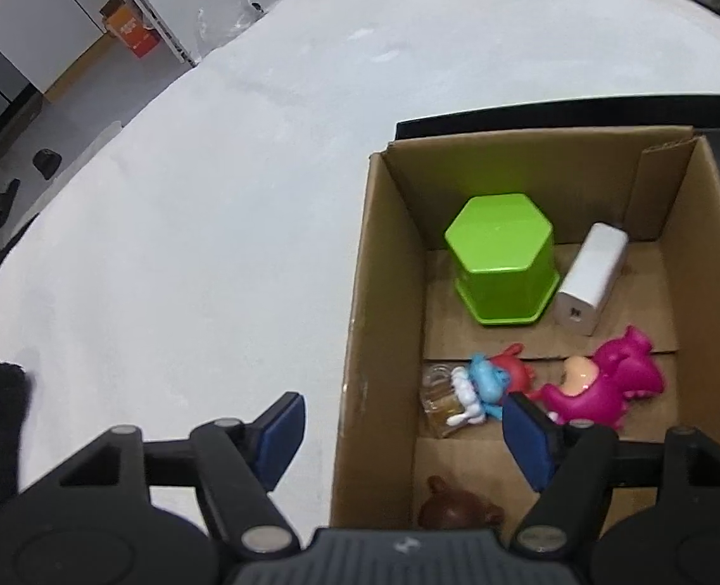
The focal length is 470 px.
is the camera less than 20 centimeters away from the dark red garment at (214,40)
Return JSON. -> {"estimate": null}
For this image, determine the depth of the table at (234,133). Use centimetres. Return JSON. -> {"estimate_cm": 43}
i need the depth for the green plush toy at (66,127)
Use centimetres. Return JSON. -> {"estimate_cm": null}
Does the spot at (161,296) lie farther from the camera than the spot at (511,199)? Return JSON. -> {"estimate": true}
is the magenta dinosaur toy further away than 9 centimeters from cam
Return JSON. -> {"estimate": true}
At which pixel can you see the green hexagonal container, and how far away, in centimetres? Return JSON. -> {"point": [500, 254], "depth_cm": 20}
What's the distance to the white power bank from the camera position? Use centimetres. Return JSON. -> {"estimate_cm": 20}
